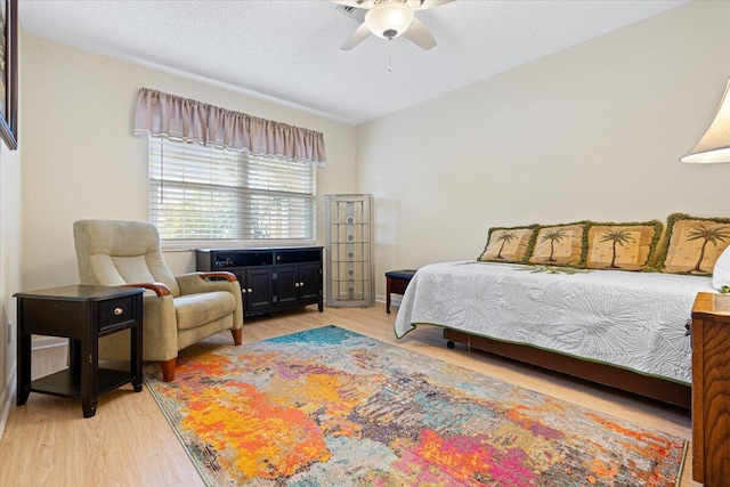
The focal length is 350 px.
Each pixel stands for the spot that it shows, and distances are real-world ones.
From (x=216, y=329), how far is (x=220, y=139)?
84.4 inches

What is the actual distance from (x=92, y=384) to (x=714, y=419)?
255 centimetres

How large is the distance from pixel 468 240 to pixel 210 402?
115 inches

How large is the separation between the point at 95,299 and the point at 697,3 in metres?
4.23

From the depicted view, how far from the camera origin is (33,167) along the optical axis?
2.84m

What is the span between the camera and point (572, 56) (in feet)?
10.2

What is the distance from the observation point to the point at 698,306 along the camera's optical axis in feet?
4.02

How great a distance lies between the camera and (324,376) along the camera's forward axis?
89.4 inches

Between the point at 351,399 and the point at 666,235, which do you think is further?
the point at 666,235

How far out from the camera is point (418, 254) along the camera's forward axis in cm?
443

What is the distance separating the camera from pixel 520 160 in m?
3.47

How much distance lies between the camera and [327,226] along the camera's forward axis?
4672 millimetres

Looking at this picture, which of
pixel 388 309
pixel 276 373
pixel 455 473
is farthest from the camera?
pixel 388 309

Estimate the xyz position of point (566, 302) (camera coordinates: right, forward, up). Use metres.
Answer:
(1.22, 2.15, -0.36)

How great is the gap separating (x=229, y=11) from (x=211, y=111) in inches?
52.9

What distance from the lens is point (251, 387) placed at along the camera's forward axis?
2.12 m

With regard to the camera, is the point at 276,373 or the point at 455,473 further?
the point at 276,373

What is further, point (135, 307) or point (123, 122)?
point (123, 122)

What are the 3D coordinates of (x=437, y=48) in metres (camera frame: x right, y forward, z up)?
(0.63, 3.08, 1.69)

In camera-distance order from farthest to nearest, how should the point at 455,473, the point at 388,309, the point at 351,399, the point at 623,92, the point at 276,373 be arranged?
the point at 388,309 > the point at 623,92 > the point at 276,373 > the point at 351,399 > the point at 455,473

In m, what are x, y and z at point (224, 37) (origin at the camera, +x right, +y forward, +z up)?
(-1.15, 2.90, 1.69)

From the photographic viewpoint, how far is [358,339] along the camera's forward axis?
3.07 m

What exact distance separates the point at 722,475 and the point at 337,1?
104 inches
